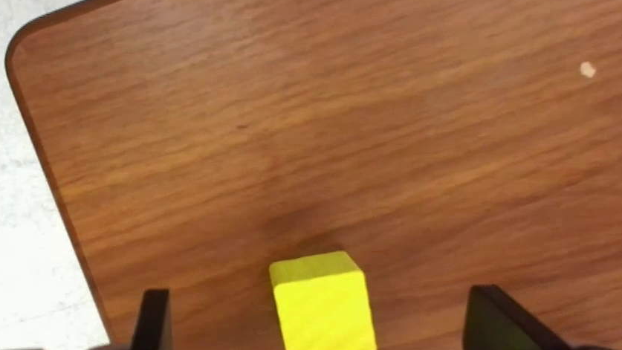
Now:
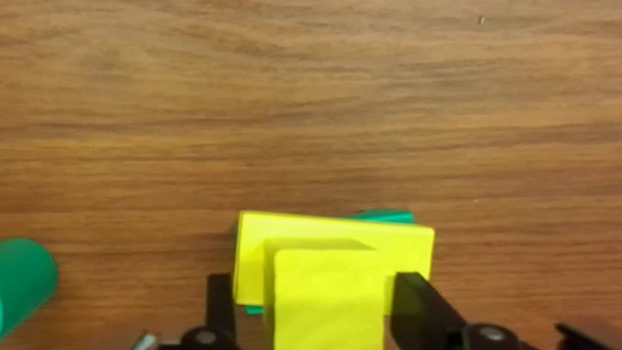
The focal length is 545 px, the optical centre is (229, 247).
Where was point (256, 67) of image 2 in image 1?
out of view
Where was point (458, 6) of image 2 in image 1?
out of view
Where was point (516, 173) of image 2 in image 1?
out of view
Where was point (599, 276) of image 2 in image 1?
out of view
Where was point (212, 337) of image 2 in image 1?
on the gripper
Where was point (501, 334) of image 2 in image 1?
on the gripper
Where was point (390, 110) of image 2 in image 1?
out of view
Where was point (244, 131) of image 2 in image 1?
out of view
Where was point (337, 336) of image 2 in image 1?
moved
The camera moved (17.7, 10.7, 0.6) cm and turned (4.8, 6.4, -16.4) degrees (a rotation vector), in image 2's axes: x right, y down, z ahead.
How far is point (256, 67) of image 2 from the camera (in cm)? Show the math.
Same point in image 1: out of view, so can't triangulate
Depth by eye ≈ 21.0 cm
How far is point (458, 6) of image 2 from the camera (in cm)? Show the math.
Same point in image 1: out of view, so can't triangulate
Depth by eye ≈ 20.8 cm
